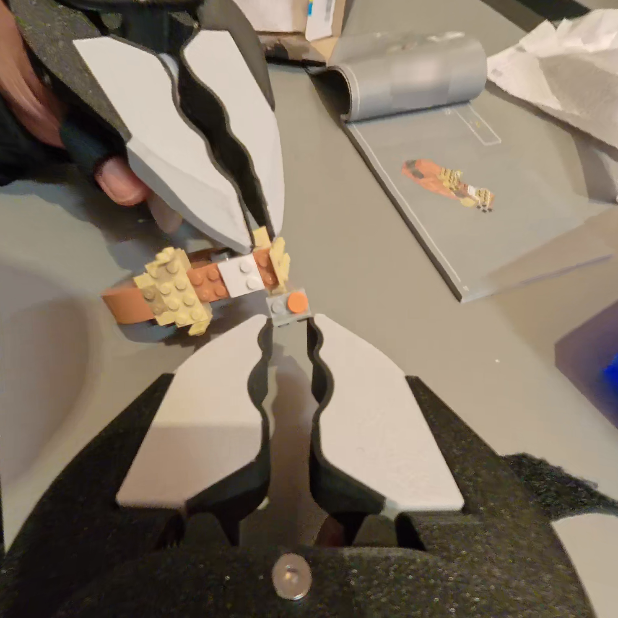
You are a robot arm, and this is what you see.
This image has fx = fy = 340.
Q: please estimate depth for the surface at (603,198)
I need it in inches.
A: 11.5
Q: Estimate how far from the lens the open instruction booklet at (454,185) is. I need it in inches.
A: 11.0
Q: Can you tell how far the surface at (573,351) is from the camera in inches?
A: 8.3
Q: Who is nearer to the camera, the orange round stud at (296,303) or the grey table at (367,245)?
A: orange round stud
